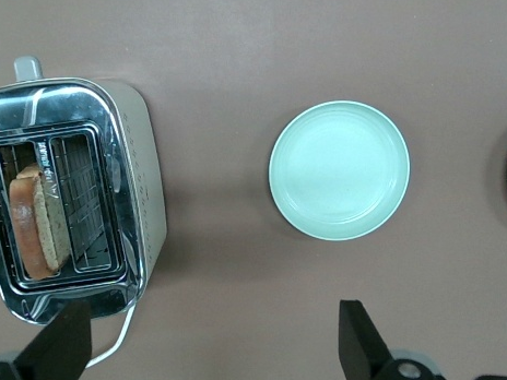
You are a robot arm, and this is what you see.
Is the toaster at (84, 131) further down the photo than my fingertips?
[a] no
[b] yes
[a]
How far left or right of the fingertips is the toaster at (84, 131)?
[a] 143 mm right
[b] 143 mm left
[b]
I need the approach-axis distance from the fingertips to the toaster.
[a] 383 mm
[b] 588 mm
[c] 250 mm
[c]
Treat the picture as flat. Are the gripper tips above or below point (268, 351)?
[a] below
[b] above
[b]
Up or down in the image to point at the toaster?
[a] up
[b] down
[a]
